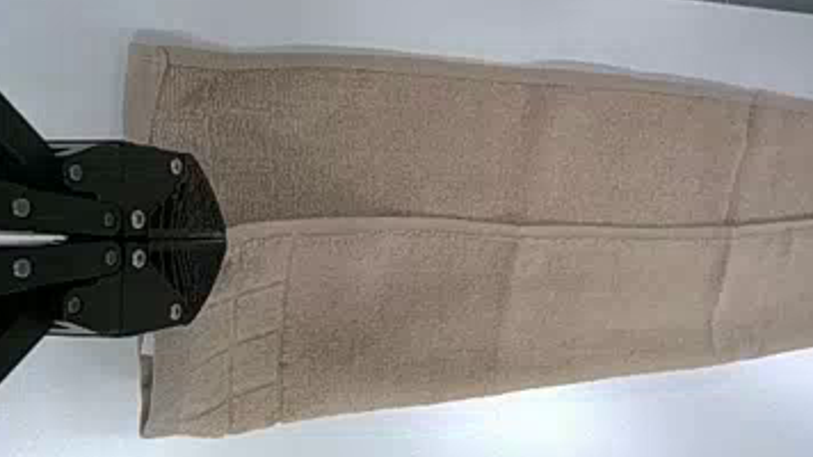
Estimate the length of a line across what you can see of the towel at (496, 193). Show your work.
Real size ≈ 21.5 cm
Edges: (496, 67), (496, 391)
Size in pixels = 391 - 67 = 324 px
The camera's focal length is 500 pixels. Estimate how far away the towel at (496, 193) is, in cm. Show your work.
Depth = focal length · real size / size in pixels = 500 · 21.5 / 324 = 33.2 cm
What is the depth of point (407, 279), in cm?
30.2
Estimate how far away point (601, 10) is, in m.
0.30
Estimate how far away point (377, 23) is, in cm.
26.3
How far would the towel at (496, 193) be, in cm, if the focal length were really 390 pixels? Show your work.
Depth = focal length · real size / size in pixels = 390 · 21.5 / 324 = 25.9 cm
